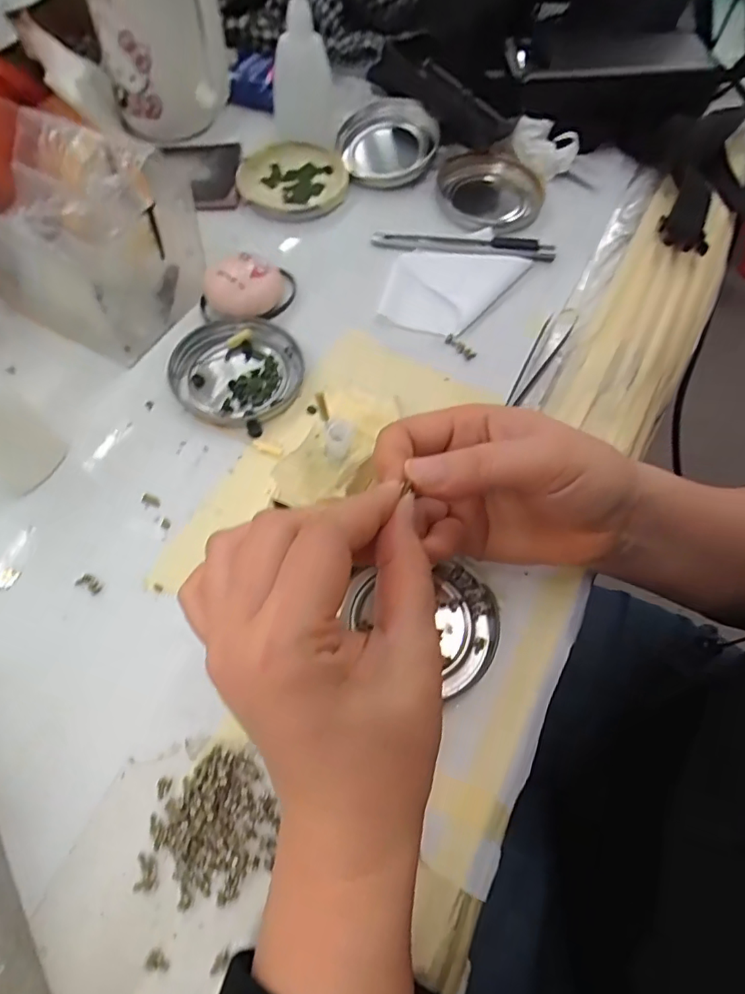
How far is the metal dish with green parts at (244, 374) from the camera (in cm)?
32.0
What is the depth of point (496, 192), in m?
0.389
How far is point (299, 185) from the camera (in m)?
0.390
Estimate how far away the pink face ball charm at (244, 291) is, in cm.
33.6
